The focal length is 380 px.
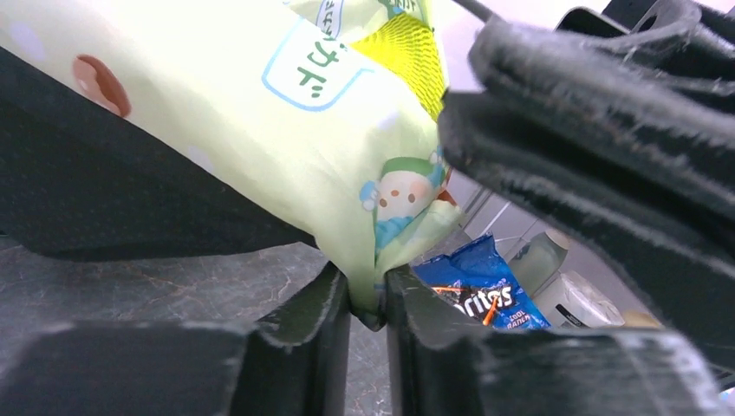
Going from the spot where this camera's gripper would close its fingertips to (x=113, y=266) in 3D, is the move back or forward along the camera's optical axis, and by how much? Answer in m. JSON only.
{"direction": "forward", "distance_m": 0.234}

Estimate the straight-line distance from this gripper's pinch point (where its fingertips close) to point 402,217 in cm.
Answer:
3.7

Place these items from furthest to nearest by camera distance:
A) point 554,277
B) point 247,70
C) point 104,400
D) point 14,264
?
point 554,277
point 14,264
point 247,70
point 104,400

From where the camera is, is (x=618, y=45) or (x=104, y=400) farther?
(x=618, y=45)

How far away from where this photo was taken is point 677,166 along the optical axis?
4.5 centimetres

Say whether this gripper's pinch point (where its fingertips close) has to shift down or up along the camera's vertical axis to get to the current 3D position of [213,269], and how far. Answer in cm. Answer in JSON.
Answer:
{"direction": "down", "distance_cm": 5.2}

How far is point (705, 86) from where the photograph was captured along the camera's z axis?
0.06 metres

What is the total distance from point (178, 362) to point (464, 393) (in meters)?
0.03

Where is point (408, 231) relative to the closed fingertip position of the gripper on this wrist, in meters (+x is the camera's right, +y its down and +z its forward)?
(0.013, -0.011, -0.030)

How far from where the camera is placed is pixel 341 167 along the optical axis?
0.11 meters

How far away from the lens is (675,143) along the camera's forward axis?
4.3 cm

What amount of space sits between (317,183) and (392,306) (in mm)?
40

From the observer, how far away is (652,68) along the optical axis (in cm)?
8.1

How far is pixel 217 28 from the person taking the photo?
0.10 meters

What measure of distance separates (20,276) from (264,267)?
232mm

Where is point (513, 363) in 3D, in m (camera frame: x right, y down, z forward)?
(0.012, 0.013, 0.032)

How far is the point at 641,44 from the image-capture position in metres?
0.07

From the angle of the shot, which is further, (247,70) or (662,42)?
(247,70)

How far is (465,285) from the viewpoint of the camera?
529 mm

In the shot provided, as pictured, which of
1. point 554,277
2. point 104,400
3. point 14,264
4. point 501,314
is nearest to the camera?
point 104,400

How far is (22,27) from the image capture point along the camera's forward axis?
3.91 inches

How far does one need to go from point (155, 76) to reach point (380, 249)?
7.9cm

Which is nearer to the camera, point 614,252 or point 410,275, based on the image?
point 614,252

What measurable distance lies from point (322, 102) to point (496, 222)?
80.4 cm

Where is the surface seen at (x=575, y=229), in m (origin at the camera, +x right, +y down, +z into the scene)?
(0.029, 0.003, 0.053)

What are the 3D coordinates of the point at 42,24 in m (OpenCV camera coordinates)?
(-0.087, -0.048, 0.097)
